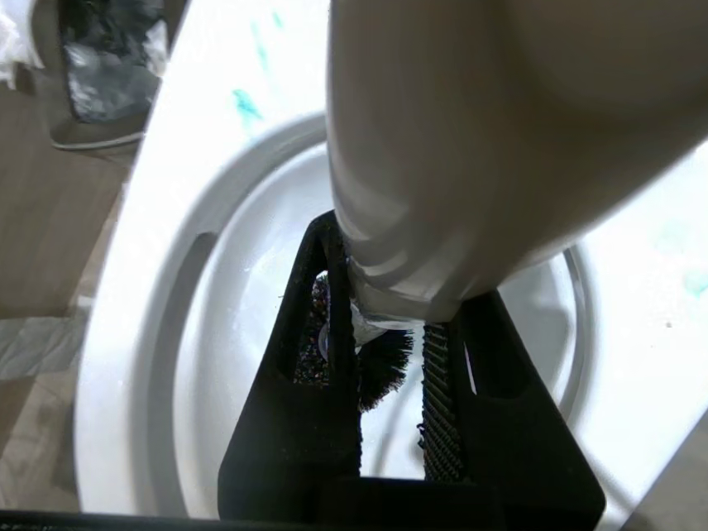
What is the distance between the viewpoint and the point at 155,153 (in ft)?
1.176

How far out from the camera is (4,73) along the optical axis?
0.531 metres

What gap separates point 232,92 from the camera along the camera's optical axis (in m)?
0.345

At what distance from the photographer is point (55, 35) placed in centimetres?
51.1

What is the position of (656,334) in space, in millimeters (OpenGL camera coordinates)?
(166, -38, -302)

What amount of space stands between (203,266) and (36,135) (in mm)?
403

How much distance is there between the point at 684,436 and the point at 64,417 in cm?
88.7

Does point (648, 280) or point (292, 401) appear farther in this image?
point (648, 280)

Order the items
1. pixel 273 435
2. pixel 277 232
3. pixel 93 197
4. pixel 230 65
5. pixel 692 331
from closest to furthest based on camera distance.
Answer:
pixel 273 435 < pixel 692 331 < pixel 230 65 < pixel 277 232 < pixel 93 197

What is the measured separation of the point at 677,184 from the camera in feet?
0.965

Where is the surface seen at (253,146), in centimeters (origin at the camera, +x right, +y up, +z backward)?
(-6.6, 7.8, -34.5)

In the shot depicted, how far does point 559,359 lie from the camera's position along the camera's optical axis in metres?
0.379

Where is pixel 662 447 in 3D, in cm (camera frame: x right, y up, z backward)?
(17.1, -10.1, -30.5)

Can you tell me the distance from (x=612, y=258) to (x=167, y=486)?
1.143 feet

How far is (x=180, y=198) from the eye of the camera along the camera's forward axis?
355 mm

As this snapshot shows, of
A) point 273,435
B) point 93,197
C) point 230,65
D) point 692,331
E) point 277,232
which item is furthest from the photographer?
point 93,197

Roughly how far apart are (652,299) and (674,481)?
51.2cm

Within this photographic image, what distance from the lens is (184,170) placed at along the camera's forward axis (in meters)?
0.354

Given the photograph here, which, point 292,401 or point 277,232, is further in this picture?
point 277,232

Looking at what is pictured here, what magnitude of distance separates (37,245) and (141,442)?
0.492 m

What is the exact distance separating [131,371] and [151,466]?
0.256 ft

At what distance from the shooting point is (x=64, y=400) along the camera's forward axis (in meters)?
0.876

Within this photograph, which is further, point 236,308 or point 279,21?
point 236,308
